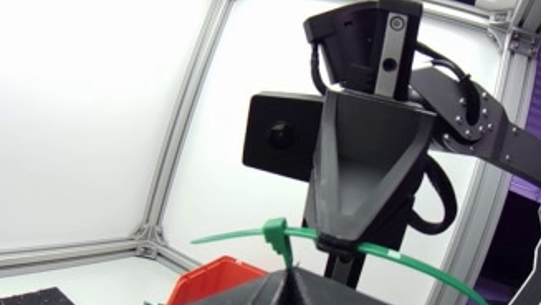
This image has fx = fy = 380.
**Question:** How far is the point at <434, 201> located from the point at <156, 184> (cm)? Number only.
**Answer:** 67.1

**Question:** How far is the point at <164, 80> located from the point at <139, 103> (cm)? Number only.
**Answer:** 9.3

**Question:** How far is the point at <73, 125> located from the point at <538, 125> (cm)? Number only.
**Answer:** 257.8

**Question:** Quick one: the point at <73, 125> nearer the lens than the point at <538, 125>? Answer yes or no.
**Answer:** Yes

